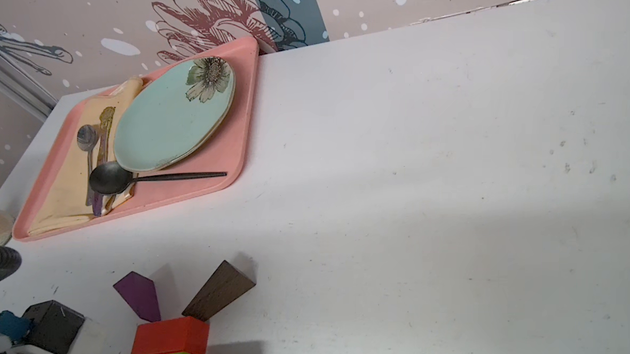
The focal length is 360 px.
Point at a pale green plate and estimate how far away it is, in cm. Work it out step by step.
Position in the image: (170, 121)
Edge pixels: (122, 165), (228, 64)
Size in pixels = sqrt((228 - 122)^2 + (165 - 64)^2) = 146 px
Physical size: about 19.5 cm
Distance = focal length * physical size / size in pixels = 360 * 19.5 / 146 = 48.1 cm
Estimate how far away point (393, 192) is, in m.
0.352
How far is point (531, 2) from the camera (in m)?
0.408
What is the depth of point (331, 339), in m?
0.304
